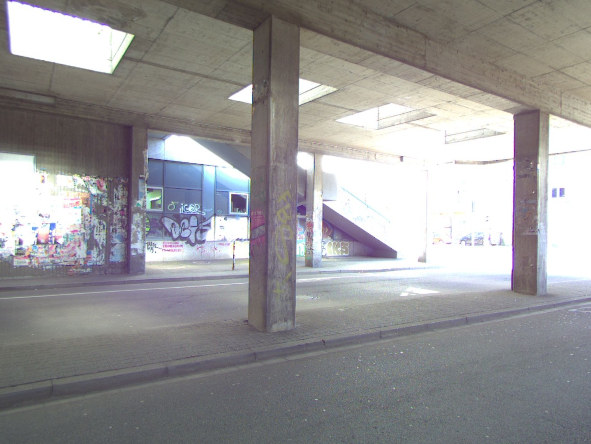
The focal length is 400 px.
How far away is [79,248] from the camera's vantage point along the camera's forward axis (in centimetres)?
1121

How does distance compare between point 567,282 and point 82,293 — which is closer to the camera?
point 82,293

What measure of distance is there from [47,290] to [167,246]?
7.61 m

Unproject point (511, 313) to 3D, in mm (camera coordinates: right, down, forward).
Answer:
(3840, 1572, 7345)

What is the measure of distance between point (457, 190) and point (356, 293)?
1978 inches

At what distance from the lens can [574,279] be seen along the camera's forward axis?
11955 millimetres

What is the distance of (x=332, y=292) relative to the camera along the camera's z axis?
9.19 meters

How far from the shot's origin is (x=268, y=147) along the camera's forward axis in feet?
17.1

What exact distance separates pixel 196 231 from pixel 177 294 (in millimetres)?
8725

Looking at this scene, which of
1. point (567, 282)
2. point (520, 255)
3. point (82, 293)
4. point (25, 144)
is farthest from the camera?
point (567, 282)

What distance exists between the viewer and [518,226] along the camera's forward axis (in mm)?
9590

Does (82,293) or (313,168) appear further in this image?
(313,168)

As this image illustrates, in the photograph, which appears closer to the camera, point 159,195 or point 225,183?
point 159,195

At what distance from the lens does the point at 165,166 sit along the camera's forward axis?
16165 mm

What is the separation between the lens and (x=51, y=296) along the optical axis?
7.89 m

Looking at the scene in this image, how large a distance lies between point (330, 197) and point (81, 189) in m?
9.91

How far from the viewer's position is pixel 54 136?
10.9 m

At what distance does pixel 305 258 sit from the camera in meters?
16.1

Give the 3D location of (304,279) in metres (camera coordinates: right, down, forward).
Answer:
(0.25, 1.62, 11.54)

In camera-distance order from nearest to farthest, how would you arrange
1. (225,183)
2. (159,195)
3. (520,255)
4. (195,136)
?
(520,255) < (195,136) < (159,195) < (225,183)

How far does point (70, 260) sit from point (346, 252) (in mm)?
14182

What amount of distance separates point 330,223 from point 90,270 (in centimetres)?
1280

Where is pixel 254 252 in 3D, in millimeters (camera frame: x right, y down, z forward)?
(-563, 398, 5325)
